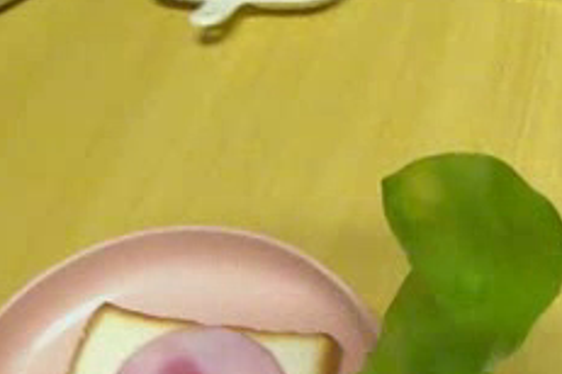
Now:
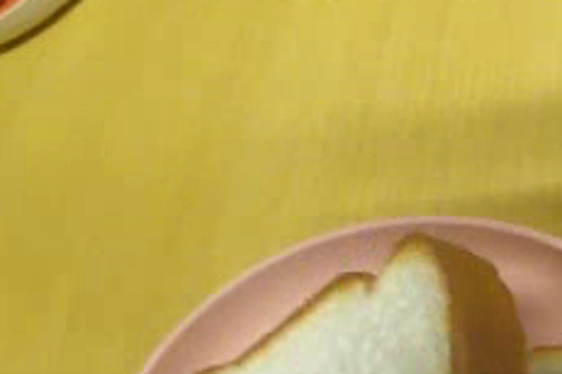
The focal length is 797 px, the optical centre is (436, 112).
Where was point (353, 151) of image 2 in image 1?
[196, 180]
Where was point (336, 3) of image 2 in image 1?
[218, 62]
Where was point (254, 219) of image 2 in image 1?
[111, 216]
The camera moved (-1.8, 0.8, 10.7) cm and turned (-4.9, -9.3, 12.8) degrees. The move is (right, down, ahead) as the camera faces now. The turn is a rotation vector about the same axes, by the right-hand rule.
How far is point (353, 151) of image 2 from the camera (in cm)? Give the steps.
Same point in image 1: (196, 180)
Lens distortion: too large to triangulate
Estimated depth ≈ 31.2 cm
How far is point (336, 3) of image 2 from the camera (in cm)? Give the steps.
Same point in image 1: (218, 62)
Lens distortion: too large to triangulate
Estimated depth ≈ 37.7 cm
